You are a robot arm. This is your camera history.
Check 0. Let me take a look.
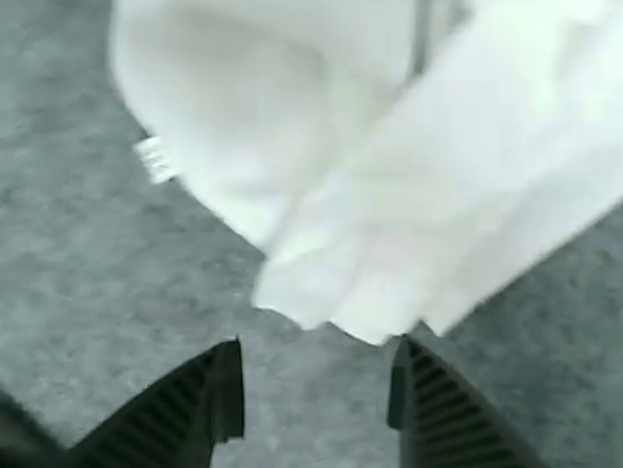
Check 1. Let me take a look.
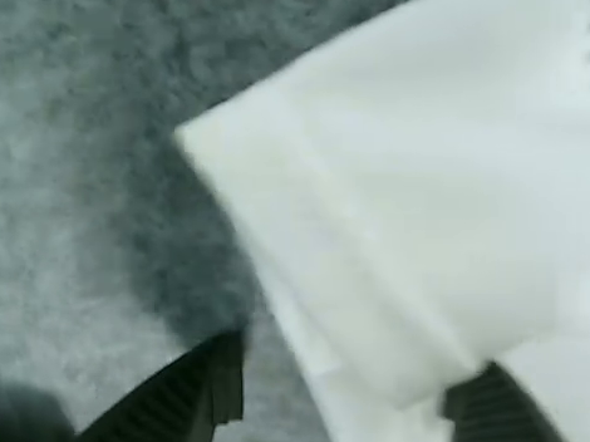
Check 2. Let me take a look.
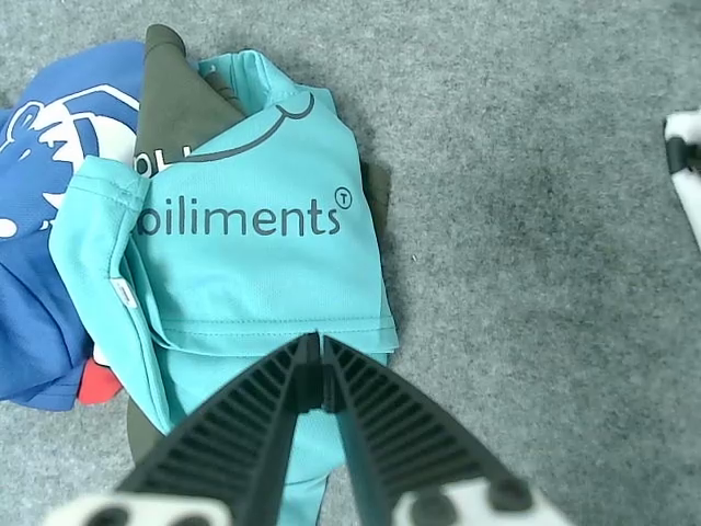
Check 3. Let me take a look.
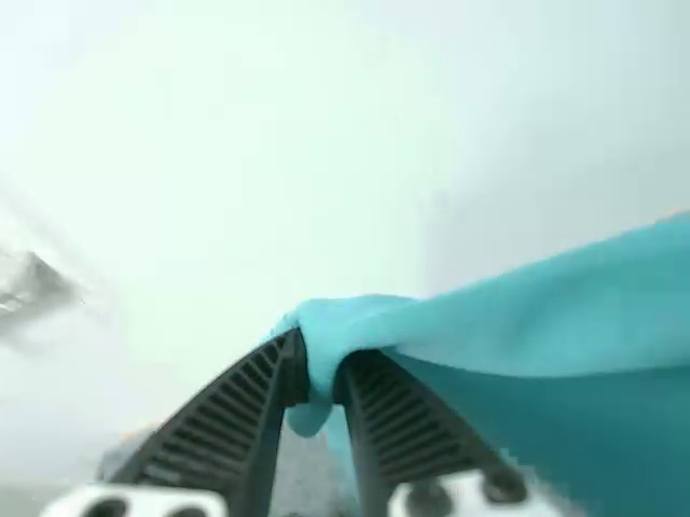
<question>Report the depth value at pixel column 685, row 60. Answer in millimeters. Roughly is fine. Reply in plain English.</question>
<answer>The photo places pixel column 685, row 60 at a depth of 440 millimetres.</answer>
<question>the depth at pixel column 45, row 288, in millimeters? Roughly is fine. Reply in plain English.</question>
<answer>The camera is separated from pixel column 45, row 288 by 526 millimetres.</answer>
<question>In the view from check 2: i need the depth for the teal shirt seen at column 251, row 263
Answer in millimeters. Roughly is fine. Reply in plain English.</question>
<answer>The estimated depth of the teal shirt seen at column 251, row 263 from the camera is 242 millimetres.</answer>
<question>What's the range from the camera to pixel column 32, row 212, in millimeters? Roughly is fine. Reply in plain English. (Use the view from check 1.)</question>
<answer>Along the camera's viewing axis, pixel column 32, row 212 is 104 millimetres out.</answer>
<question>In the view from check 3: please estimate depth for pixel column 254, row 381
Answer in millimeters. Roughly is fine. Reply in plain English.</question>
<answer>From the look of it, pixel column 254, row 381 is 108 millimetres from the camera.</answer>
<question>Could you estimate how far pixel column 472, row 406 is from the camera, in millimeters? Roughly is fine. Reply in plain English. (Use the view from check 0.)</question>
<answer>Pixel column 472, row 406 has a depth from the camera of 107 millimetres.</answer>
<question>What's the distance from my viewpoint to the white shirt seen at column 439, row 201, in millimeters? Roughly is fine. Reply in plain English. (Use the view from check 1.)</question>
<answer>The estimated depth of the white shirt seen at column 439, row 201 from the camera is 108 millimetres.</answer>
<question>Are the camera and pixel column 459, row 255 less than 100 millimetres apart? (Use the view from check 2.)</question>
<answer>No.</answer>
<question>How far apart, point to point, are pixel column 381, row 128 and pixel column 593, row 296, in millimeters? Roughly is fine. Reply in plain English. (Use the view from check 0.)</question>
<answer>The distance of pixel column 381, row 128 from pixel column 593, row 296 is about 92 millimetres.</answer>
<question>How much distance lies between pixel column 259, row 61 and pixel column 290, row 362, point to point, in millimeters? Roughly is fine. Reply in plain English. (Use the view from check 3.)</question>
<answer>The distance of pixel column 259, row 61 from pixel column 290, row 362 is about 382 millimetres.</answer>
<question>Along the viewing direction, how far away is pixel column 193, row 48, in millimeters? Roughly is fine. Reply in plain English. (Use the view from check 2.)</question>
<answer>Pixel column 193, row 48 sits 325 millimetres from the camera.</answer>
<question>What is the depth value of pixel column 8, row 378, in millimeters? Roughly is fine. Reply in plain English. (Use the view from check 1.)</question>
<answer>Pixel column 8, row 378 appears at a camera distance of 118 millimetres.</answer>
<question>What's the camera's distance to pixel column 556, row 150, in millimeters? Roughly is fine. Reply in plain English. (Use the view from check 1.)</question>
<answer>Relative to the camera, pixel column 556, row 150 sits at a depth of 104 millimetres.</answer>
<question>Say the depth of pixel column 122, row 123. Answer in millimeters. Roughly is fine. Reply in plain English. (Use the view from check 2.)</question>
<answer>Pixel column 122, row 123 has a depth from the camera of 265 millimetres.</answer>
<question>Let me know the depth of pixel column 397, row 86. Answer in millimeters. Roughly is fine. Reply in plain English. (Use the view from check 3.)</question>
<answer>Pixel column 397, row 86 lies at roughly 451 millimetres from the camera.</answer>
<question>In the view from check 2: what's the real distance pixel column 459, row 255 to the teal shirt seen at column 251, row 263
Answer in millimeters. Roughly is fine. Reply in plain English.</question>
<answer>The direct distance between pixel column 459, row 255 and the teal shirt seen at column 251, row 263 works out to 123 millimetres.</answer>
